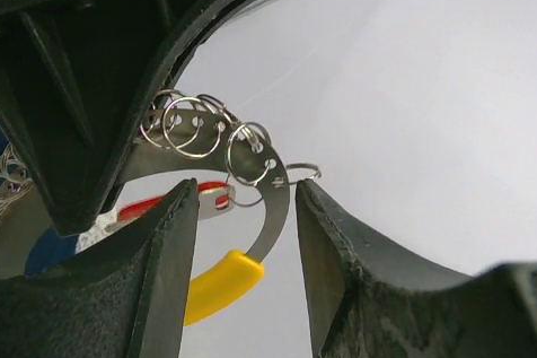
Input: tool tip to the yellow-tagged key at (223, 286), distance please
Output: The gap from the gripper tips to the yellow-tagged key at (223, 286) is around 0.052 meters.
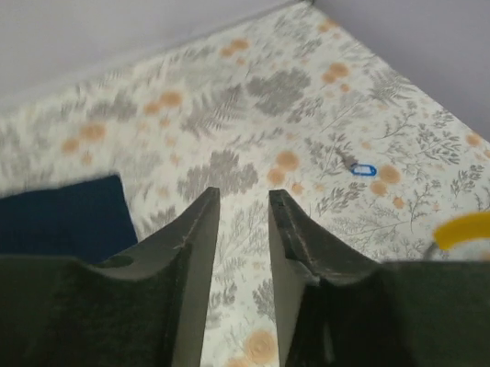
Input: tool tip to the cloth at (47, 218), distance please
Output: The gap from the gripper tips to the cloth at (47, 218) is around 0.411 meters.
